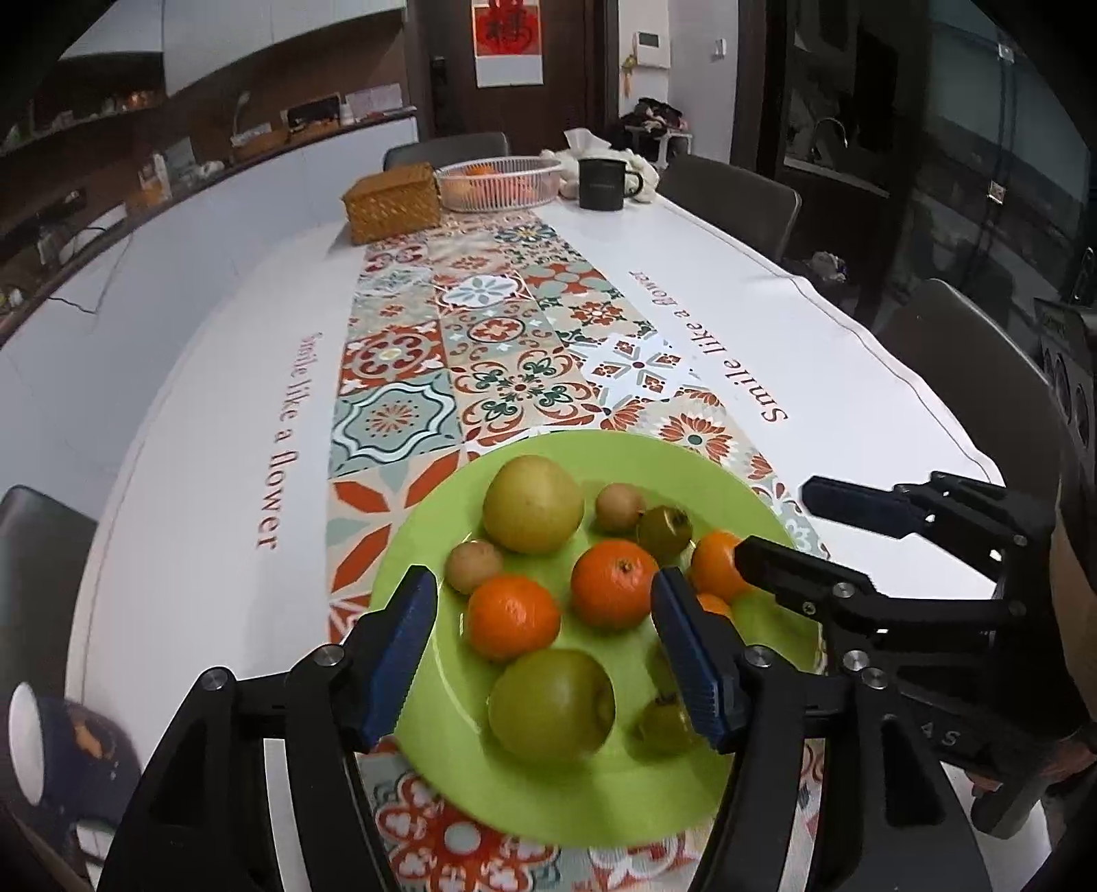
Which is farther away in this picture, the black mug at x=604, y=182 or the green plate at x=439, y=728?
The black mug.
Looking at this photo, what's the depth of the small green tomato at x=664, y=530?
19.0 cm.
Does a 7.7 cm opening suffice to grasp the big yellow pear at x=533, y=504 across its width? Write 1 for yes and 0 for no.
1
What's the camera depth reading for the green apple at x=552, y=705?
12.7 cm.
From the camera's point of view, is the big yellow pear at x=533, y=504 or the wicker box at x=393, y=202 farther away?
The wicker box.
